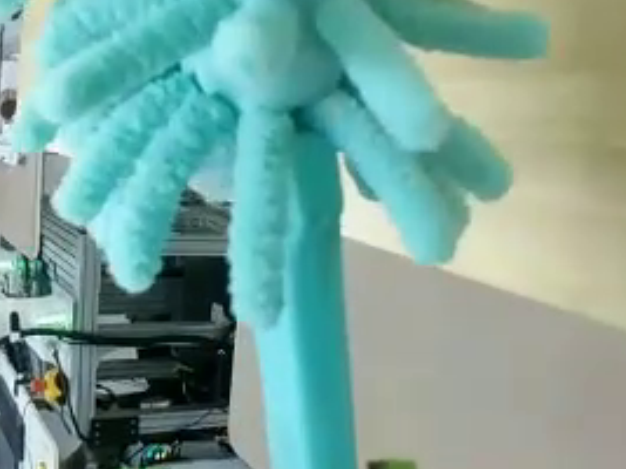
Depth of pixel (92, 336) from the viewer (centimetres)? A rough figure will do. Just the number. 230
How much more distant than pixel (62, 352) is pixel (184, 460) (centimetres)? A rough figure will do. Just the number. 54
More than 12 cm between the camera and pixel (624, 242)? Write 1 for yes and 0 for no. 1
